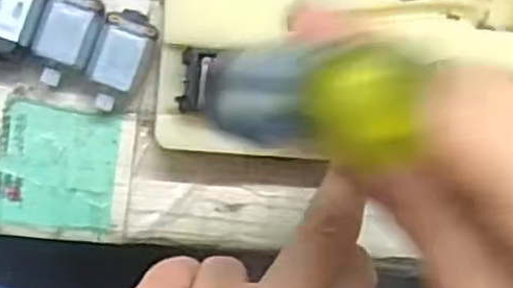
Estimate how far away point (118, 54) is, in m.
0.238
